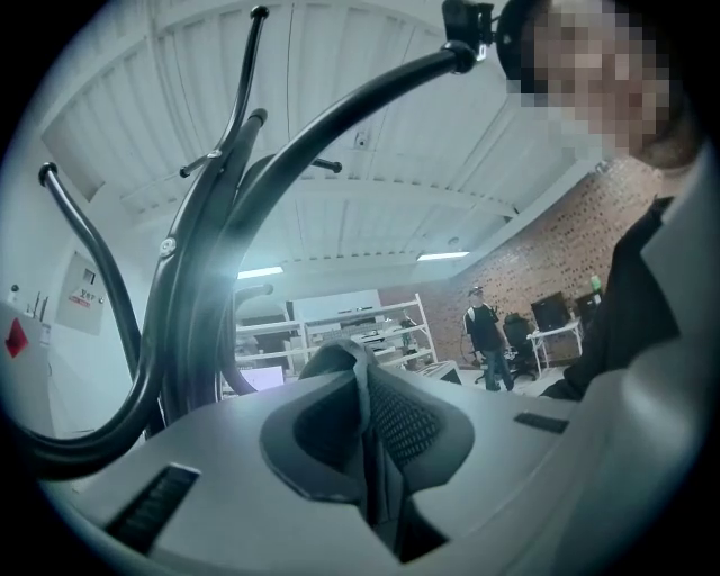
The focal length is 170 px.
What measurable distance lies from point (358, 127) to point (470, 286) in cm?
384.3

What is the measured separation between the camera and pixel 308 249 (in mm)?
2552

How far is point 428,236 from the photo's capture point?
2.898 metres

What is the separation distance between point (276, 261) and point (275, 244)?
0.458 metres

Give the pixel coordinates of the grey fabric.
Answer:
[363, 387]

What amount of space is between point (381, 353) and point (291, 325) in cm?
139.9

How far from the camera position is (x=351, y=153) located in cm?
131.3

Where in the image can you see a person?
(491, 336)

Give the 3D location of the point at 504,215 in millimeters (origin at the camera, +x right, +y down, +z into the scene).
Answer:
(2411, -1167, 2276)

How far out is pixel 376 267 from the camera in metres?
3.429

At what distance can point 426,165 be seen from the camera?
61.38 inches

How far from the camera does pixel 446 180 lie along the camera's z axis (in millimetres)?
1777

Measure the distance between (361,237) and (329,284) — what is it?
116.2 cm

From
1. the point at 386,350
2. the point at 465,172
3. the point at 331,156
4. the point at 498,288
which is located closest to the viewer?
the point at 331,156

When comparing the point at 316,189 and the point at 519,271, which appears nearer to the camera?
the point at 316,189

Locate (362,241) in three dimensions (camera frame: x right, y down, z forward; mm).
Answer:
(1, -683, 2666)

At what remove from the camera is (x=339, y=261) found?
3.035 metres

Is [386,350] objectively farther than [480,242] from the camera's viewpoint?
No

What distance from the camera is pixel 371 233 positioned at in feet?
8.292
